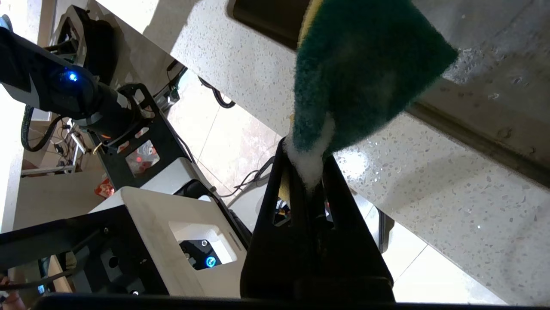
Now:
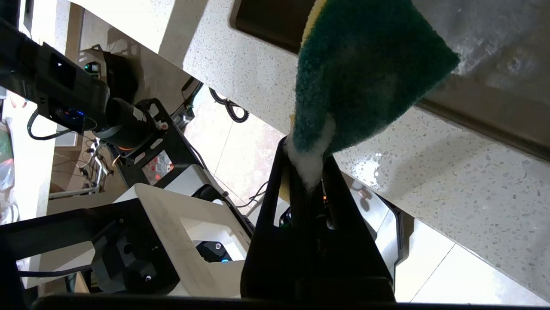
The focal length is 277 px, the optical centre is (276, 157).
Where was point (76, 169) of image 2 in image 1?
[51, 145]
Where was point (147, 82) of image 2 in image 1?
[129, 58]
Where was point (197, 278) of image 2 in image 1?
[186, 289]
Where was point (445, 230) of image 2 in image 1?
[439, 247]
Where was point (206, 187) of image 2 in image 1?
[194, 182]
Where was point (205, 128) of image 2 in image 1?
[190, 111]
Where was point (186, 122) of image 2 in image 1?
[171, 104]
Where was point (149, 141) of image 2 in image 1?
[133, 130]
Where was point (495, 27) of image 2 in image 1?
[497, 38]
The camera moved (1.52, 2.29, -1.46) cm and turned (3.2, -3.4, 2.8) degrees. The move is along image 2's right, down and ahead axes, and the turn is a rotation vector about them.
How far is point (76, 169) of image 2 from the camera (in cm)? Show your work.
Match in image 1: (51, 145)
Lens distortion: small
Corrected for the turn = (51, 145) rotated by (-3.2, 3.4, -2.8) degrees = (77, 171)
Parallax in y = 171 − 169 = 2 px, too small to triangulate
Depth ≈ 317.3 cm
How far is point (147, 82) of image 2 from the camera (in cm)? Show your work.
Match in image 1: (129, 58)
Lens distortion: small
Corrected for the turn = (129, 58) rotated by (-3.2, 3.4, -2.8) degrees = (148, 84)
Parallax in y = 84 − 82 = 2 px, too small to triangulate
Depth ≈ 212.8 cm
